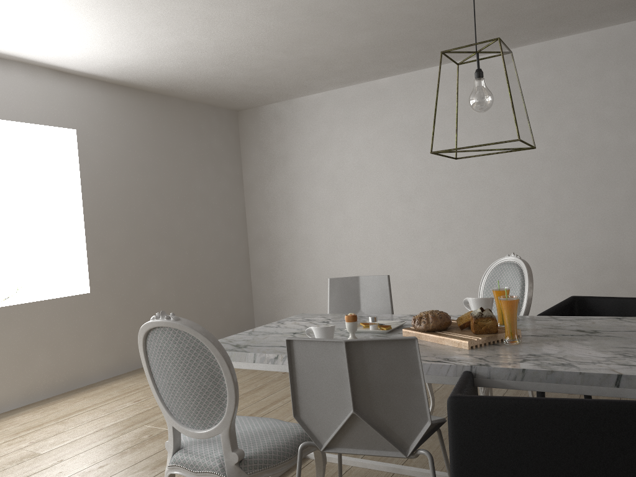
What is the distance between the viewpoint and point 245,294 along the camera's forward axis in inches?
231

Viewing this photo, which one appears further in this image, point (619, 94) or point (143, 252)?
point (143, 252)

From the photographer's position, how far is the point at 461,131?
4.73 meters

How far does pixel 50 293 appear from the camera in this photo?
173 inches

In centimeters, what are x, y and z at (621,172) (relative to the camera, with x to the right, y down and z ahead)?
(228, -50, 414)

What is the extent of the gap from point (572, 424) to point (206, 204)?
4.57 metres

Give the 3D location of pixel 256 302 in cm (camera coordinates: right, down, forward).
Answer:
(-67, 70, 596)

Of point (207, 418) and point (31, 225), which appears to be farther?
point (31, 225)

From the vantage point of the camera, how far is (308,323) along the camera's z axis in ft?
8.76

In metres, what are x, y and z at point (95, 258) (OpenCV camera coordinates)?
(-1.74, 0.16, 4.31)

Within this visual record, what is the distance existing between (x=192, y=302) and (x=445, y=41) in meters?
3.17

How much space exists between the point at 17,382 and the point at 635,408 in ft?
12.3

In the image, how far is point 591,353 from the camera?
1701 millimetres

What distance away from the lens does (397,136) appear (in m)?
5.03

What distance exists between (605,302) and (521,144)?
6.96 ft

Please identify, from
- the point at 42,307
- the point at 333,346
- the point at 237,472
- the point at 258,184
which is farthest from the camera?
the point at 258,184

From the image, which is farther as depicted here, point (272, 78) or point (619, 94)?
point (272, 78)

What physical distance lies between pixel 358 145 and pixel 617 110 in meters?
2.16

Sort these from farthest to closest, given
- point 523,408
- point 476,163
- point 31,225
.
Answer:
point 476,163 > point 31,225 > point 523,408

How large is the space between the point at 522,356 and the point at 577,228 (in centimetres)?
296

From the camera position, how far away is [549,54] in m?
4.34

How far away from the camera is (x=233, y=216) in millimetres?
5775

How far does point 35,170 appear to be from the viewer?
172 inches
